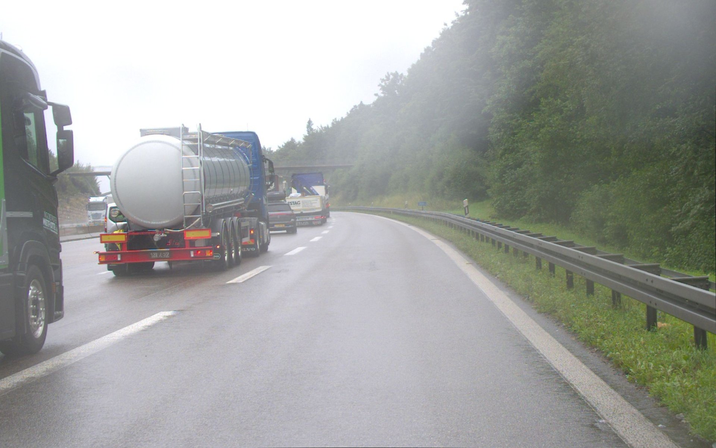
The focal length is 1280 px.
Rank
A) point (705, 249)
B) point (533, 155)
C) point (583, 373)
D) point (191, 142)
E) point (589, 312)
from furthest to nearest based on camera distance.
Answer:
1. point (533, 155)
2. point (705, 249)
3. point (191, 142)
4. point (589, 312)
5. point (583, 373)

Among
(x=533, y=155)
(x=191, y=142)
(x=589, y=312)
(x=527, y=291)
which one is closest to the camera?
(x=589, y=312)

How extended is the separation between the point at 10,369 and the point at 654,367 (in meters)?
5.88

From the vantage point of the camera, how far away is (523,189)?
2814 inches

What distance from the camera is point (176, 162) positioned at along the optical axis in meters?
26.9

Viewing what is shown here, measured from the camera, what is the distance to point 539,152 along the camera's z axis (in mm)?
63012

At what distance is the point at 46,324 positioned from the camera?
13.0 m

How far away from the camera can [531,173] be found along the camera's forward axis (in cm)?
6505

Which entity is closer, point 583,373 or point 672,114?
point 583,373

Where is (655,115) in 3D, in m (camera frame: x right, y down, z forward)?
(8.91, -3.08, 38.01)

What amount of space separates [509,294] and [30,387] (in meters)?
9.72

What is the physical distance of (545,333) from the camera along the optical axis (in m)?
14.0

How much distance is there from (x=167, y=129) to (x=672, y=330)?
1657cm

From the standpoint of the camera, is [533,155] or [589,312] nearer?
[589,312]

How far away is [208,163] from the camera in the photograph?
88.6ft

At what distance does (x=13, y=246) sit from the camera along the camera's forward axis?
12.0 meters

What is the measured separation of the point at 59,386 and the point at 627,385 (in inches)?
183

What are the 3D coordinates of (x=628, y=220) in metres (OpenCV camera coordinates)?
(8.66, 0.02, 40.53)

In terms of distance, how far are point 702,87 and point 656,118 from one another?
352 cm

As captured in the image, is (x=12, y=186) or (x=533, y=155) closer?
(x=12, y=186)

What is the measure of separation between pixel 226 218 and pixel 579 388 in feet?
68.7

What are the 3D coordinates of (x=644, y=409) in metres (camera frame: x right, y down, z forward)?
(2.20, 1.43, 9.71)

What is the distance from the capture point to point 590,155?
5682 cm
